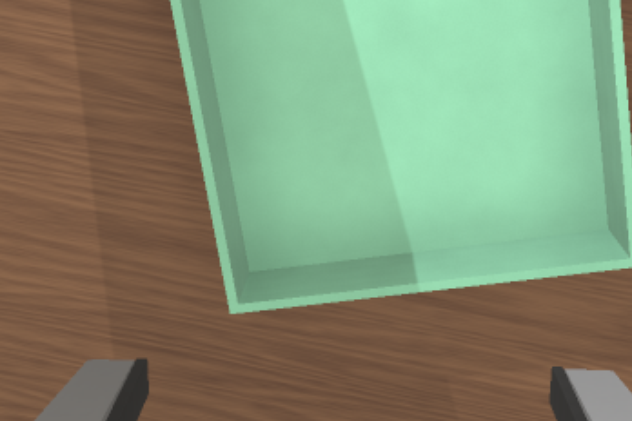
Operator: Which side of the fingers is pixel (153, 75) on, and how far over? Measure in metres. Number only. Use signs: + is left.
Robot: 0.103
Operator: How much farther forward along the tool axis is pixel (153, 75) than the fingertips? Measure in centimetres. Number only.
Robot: 32.3
